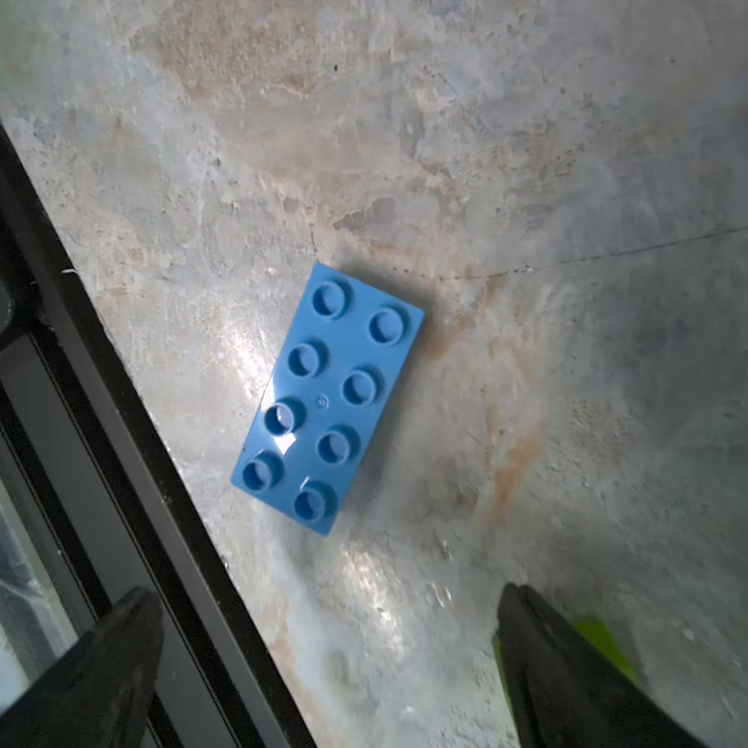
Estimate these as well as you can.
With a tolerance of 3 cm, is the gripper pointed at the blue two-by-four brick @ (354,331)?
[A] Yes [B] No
B
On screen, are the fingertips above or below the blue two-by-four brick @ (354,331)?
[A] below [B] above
A
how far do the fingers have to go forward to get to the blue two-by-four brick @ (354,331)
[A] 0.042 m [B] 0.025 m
A
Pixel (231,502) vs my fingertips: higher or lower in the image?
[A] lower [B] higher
B
